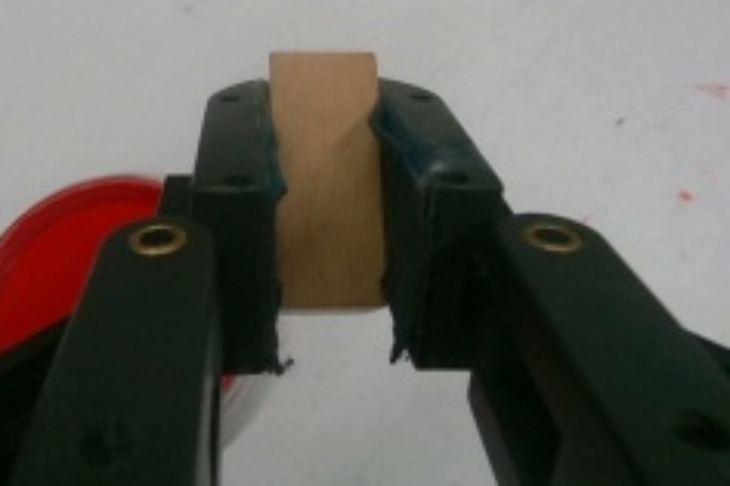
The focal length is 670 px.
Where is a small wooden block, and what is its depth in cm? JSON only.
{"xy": [326, 174], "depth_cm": 10.3}
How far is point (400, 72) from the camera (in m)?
0.23
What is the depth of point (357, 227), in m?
0.10
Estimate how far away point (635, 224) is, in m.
0.20
